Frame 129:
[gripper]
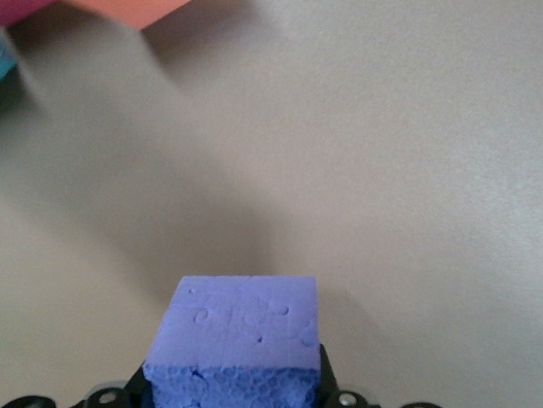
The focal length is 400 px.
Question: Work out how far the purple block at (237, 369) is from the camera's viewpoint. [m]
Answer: 0.121

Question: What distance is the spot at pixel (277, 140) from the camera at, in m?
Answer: 0.210

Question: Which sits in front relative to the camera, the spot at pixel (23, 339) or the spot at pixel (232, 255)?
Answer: spot at pixel (232, 255)

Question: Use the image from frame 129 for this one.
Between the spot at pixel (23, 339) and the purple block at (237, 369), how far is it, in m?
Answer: 0.221

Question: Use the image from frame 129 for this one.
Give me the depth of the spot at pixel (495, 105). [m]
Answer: 0.191

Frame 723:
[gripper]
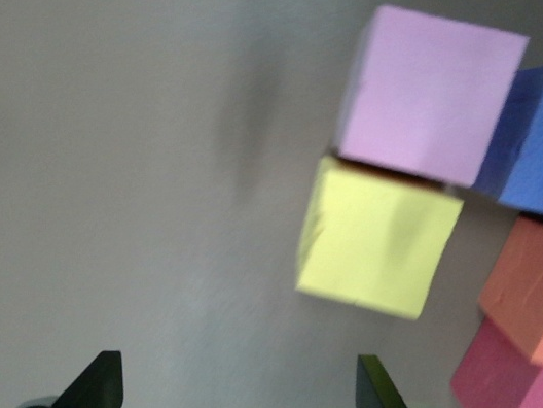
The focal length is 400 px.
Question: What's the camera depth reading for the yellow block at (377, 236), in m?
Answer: 0.184

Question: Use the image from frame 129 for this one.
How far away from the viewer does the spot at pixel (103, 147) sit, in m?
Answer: 0.227

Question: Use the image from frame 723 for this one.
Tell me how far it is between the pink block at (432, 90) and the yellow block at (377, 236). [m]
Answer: 0.066

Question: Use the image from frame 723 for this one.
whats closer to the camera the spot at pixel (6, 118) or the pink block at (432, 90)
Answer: pink block at (432, 90)

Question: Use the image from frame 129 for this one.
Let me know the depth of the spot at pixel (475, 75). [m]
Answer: 0.190

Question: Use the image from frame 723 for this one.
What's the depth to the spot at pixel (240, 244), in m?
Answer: 0.252

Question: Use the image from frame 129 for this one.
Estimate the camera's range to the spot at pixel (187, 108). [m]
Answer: 0.215

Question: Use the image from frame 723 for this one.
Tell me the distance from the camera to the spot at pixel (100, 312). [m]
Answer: 0.273

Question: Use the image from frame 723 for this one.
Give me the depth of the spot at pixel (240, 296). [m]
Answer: 0.261

